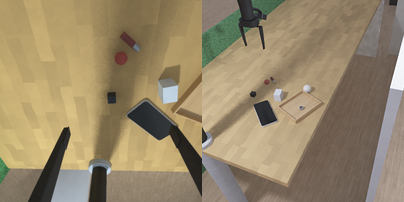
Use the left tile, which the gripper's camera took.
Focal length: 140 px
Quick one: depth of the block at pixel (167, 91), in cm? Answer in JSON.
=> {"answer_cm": 30.9}
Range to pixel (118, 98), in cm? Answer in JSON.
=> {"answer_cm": 37.6}
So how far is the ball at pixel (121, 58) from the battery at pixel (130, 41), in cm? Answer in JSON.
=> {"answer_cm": 3.7}
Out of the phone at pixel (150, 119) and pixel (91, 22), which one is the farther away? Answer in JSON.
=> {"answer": "phone at pixel (150, 119)"}
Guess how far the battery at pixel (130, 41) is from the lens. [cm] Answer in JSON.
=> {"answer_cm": 28.0}
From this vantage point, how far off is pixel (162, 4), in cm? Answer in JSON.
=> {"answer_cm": 25.3}
